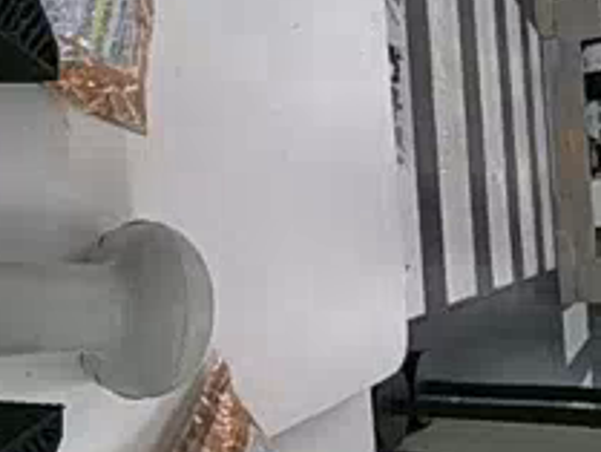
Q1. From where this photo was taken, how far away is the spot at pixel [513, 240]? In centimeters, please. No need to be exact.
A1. Depth: 450 cm.

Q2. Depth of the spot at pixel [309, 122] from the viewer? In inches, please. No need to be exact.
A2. It's about 18 in away.

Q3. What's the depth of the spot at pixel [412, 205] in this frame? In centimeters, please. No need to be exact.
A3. Roughly 279 cm.

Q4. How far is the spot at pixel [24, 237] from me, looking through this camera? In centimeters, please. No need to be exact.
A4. It's roughly 25 cm from the lens.

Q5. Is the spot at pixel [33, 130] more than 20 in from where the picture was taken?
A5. No

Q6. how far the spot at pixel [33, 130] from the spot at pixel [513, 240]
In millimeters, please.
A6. ~4552 mm

